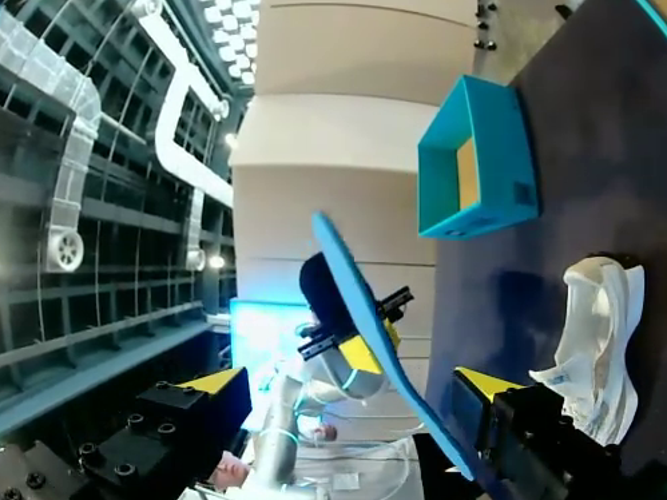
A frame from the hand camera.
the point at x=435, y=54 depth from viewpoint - 5.8 ft
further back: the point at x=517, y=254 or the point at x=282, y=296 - the point at x=282, y=296
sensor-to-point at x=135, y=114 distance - 13.1 ft
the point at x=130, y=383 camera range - 13.3 ft
